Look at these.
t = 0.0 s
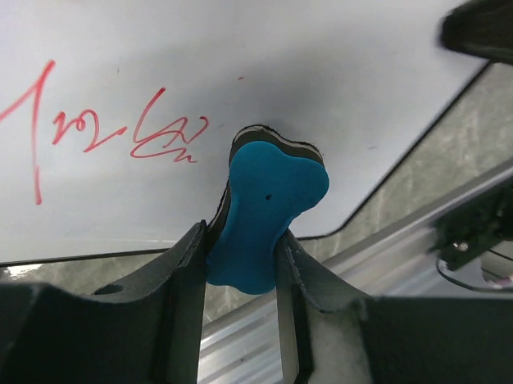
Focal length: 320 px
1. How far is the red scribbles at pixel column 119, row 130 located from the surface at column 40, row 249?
0.119 meters
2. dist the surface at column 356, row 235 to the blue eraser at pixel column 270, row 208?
0.223 meters
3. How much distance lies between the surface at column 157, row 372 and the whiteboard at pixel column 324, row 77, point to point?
0.122 meters
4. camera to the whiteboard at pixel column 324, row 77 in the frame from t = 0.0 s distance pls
0.136 meters
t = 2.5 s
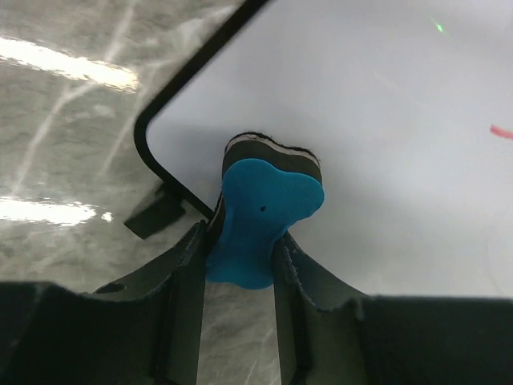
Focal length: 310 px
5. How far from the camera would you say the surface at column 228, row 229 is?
0.126 meters
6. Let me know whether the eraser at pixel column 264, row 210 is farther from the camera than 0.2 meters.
no
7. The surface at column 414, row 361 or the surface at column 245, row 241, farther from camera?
the surface at column 245, row 241
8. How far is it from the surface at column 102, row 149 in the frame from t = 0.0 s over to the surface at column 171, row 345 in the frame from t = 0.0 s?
0.101 meters
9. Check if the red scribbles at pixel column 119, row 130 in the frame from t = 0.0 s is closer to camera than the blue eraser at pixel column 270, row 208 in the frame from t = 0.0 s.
no
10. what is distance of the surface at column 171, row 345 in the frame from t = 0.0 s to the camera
0.081 meters
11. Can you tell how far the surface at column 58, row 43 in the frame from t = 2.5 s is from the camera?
0.136 meters
